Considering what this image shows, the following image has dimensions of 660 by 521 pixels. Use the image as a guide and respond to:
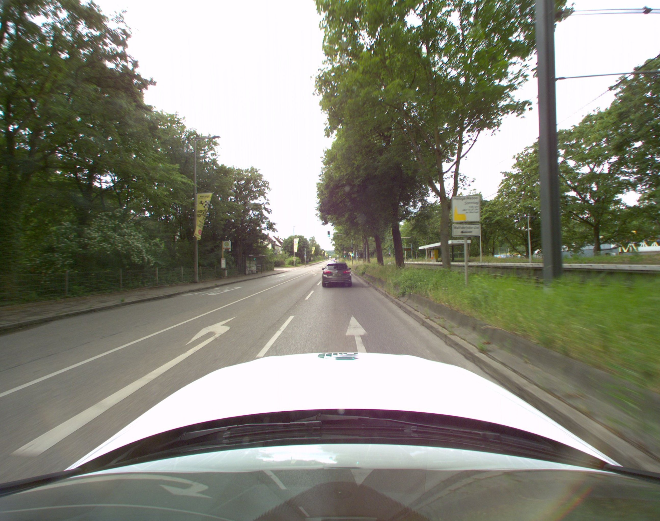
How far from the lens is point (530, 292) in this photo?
13.8ft

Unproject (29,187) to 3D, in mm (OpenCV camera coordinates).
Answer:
(-11681, -2695, 9439)

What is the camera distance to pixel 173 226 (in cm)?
2741

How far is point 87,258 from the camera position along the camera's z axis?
12.0 metres

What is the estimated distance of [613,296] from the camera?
9.68ft

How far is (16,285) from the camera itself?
9227mm

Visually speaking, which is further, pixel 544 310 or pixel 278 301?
pixel 278 301

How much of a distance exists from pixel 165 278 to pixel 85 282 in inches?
192

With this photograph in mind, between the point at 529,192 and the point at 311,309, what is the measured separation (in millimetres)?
26681

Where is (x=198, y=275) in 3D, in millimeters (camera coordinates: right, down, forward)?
(-11198, 1339, 20386)

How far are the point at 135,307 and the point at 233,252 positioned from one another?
68.8ft

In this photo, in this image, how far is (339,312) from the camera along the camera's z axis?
7.35 m

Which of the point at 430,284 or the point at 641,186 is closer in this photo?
the point at 430,284

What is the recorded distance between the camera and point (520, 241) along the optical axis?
1213 inches

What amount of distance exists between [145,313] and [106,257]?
279 inches

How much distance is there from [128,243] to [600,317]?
61.3ft

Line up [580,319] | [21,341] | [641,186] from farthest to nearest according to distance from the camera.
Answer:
[641,186] > [21,341] > [580,319]

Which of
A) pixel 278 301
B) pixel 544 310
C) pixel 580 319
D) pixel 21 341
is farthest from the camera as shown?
pixel 278 301

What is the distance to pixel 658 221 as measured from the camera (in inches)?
652

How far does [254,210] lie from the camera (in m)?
28.6

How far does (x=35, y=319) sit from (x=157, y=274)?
28.8 feet

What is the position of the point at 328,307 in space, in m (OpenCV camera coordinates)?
(-0.21, 1.58, 8.20)

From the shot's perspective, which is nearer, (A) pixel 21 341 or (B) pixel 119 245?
(A) pixel 21 341
